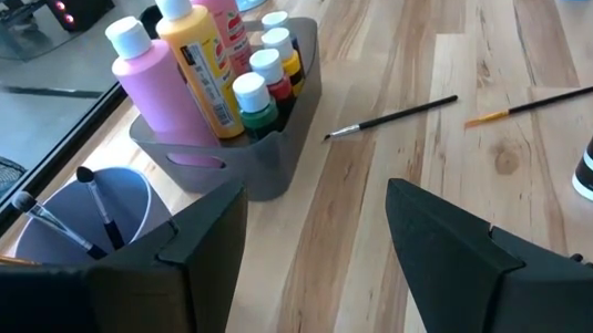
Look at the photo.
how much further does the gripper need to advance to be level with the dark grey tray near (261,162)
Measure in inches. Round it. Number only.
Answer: 7
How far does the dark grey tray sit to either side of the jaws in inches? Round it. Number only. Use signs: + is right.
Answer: -1
